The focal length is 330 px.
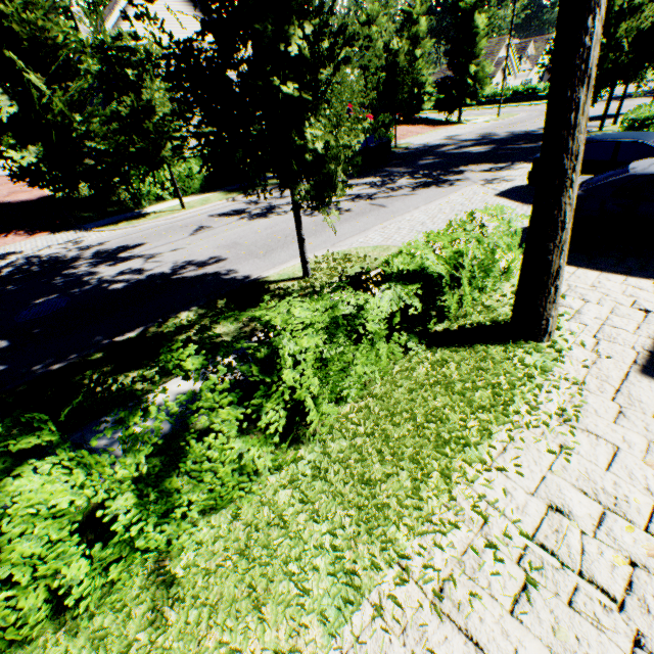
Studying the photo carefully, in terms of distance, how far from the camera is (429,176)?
14906 millimetres

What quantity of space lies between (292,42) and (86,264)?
9.80 meters

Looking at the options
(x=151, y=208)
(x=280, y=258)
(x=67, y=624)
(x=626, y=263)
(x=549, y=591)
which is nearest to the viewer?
(x=549, y=591)

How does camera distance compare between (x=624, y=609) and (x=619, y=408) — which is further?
(x=619, y=408)

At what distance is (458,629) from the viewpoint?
250 centimetres

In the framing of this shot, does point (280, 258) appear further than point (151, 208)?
No

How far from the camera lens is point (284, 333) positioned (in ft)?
11.2

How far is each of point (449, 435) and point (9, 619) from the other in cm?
420

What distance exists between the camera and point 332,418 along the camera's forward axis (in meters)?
4.27

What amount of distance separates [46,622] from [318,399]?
301 centimetres

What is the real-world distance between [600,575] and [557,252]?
3.49 m

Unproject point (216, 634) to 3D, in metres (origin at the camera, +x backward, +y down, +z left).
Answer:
(-2.65, 2.49, 0.90)

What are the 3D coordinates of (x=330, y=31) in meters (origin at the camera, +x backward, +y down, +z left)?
(-4.85, -4.39, -0.05)

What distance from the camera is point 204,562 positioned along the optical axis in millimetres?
3051

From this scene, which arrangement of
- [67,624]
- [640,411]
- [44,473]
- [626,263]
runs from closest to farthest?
[44,473]
[67,624]
[640,411]
[626,263]

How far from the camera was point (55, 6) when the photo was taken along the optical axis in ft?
43.9

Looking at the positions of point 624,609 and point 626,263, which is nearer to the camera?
point 624,609

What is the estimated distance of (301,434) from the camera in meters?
4.10

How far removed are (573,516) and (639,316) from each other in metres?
3.99

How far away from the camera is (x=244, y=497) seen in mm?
3500

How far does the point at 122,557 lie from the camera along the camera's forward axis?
3.21 metres

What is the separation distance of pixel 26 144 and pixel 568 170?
20.0 metres

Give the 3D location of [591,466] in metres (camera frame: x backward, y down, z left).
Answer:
(-3.38, 1.44, -2.73)
